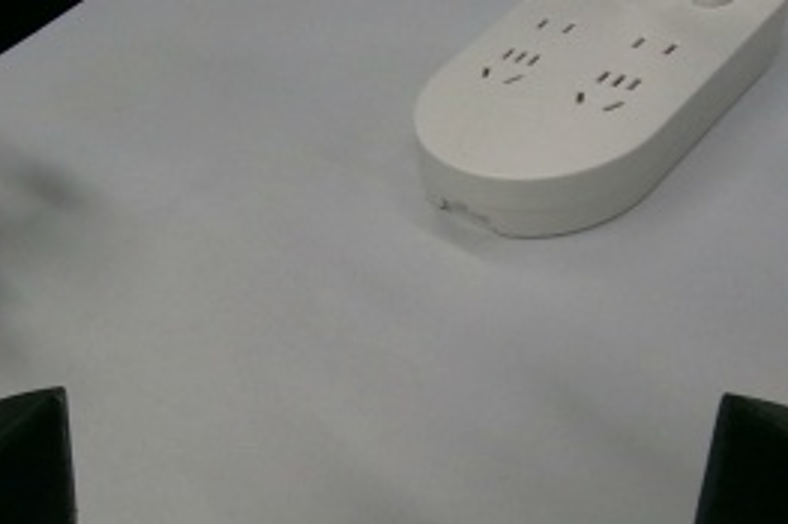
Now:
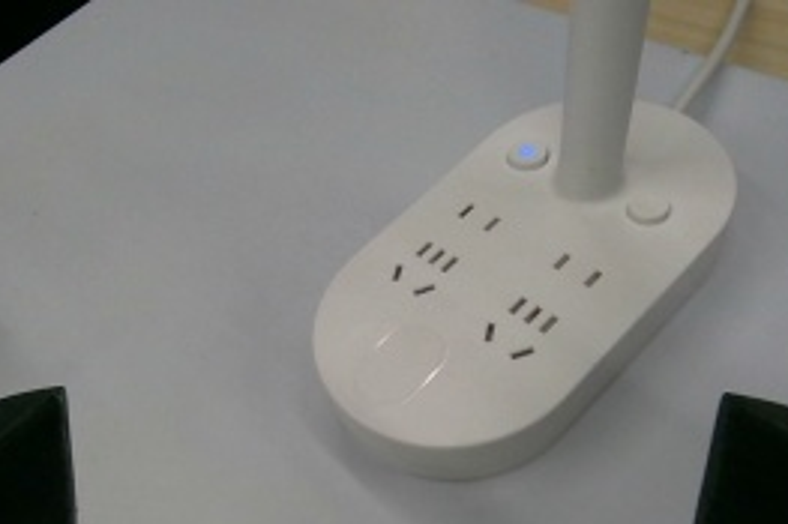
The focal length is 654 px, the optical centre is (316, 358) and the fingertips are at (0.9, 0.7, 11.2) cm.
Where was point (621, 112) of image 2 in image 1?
out of view
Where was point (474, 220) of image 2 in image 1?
[552, 27]
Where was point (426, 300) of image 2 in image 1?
[516, 86]
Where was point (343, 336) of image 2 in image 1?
[442, 118]
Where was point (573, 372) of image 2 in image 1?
[665, 110]
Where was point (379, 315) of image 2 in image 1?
[473, 101]
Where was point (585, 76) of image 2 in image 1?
out of view
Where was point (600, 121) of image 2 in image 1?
out of view
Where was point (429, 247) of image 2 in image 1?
[513, 51]
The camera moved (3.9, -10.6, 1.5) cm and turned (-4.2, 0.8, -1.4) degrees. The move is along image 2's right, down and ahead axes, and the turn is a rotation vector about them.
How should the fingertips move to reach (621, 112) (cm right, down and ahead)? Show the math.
In image 1: out of view, so can't triangulate
Depth ≈ 21.2 cm
Right of the camera ≈ 10.0 cm
Down from the camera ≈ -8.1 cm
From the fingertips = (right, down, depth) − fingertips = (10.0, -8.1, 21.2) − (0.9, 0.7, 11.2) = (9.1, -8.8, 10.0) cm
Between the fingers? no
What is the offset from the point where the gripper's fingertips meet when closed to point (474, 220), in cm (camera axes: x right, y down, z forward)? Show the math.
In image 1: (552, 27)
Lens distortion: small
Without the rotation = (552, 27) rotated by (4.2, -0.8, 1.4) degrees = (560, -28)
Disparity in y = -28 − 220 = -248 px
Pixels from centre = -28 − 358 = -386 px
Depth = (focal length × move down − pixels from centre × move ahead) ÷ disparity = (654 × (-10.6) − (-386) × 1.5) ÷ (-248) = (-6932.4 − (-579)) ÷ (-248) = -6353.4 ÷ (-248) = 25.6 cm
Right of the camera = (x − centre x) × depth ÷ focal length = (474 − 316) × 25.6 ÷ 654 = 6.2 cm
Down from the camera = (y − centre y) × depth ÷ focal length = (220 − 358) × 25.6 ÷ 654 = -5.4 cm
From the fingertips = (right, down, depth) − fingertips = (6.2, -5.4, 25.6) − (0.9, 0.7, 11.2) = (5.3, -6.1, 14.4) cm
Between the fingers? no
